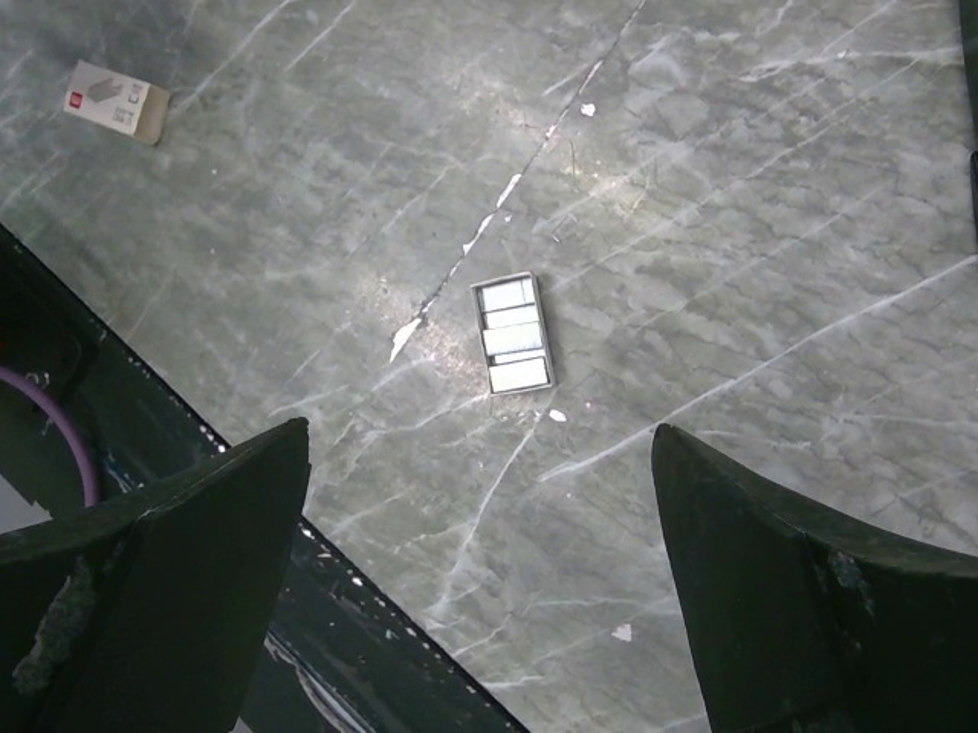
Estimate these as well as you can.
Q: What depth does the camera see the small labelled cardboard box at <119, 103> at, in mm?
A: 336 mm
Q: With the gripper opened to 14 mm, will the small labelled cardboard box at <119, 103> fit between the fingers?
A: nope
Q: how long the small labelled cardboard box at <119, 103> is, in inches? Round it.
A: 2 in
